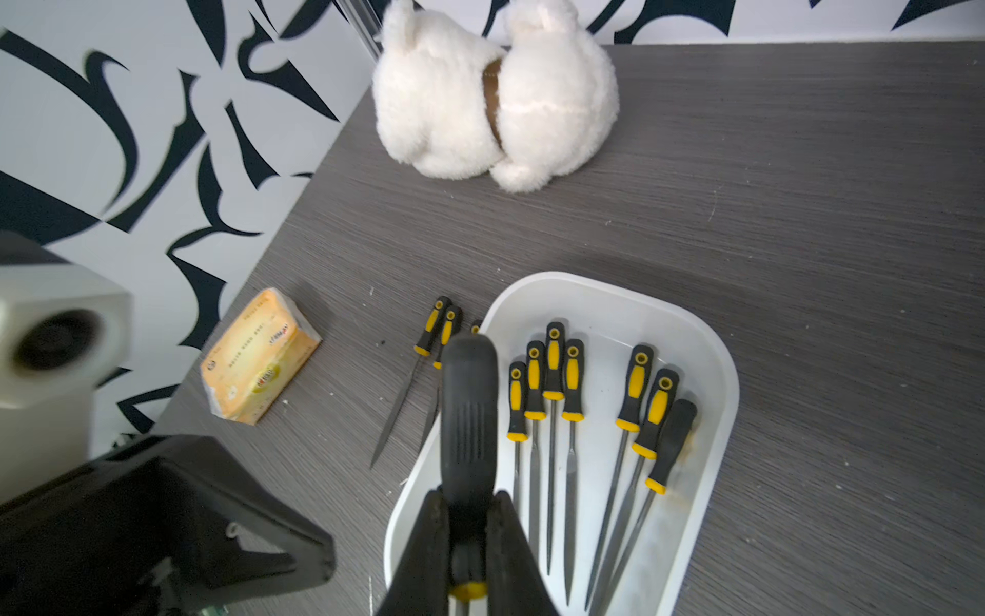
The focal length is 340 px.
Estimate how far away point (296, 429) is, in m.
0.40
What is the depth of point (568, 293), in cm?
26.4
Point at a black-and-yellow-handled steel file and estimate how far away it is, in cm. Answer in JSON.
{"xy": [442, 302], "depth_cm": 35.9}
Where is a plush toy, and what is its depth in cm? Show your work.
Location: (480, 108)
Endpoints: (373, 95), (617, 95)
Span in pixels = 617 - 373 = 244 px
Actual span ≈ 22.3 cm
Depth = focal length * actual span / span in pixels = 340 * 22.3 / 244 = 31.1 cm
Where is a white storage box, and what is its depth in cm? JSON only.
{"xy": [607, 315], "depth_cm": 26.2}
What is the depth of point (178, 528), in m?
0.14
